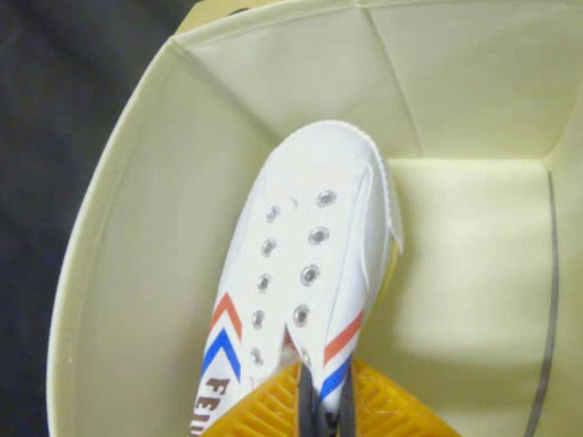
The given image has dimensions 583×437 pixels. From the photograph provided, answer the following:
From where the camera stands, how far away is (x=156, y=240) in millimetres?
165

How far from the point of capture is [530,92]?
145 millimetres

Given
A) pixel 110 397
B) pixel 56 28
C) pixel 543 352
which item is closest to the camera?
pixel 110 397

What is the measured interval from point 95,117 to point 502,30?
74.8 cm

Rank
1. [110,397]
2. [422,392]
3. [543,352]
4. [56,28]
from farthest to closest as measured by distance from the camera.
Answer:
[56,28], [422,392], [543,352], [110,397]

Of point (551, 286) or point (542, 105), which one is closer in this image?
point (542, 105)

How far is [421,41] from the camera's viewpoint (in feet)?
0.444

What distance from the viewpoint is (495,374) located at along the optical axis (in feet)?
0.610

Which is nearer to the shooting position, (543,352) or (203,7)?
(543,352)

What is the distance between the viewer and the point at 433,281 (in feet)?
0.730

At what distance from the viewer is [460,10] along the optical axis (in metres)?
0.110

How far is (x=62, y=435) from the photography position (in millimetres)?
104

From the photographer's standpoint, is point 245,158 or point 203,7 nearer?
point 245,158

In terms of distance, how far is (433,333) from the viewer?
214 millimetres

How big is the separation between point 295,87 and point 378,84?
0.045 metres

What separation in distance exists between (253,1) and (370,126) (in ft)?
1.506

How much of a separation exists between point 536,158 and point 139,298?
257 mm

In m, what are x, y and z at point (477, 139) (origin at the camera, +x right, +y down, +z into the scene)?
(0.116, -0.059, 0.203)

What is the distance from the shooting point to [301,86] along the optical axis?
0.185m

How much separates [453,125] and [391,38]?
0.273 ft

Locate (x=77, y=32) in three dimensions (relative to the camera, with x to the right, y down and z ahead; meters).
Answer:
(-0.456, -0.441, 0.558)

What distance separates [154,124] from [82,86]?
63.9 cm

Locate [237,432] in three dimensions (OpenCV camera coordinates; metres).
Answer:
(-0.018, 0.072, 0.089)
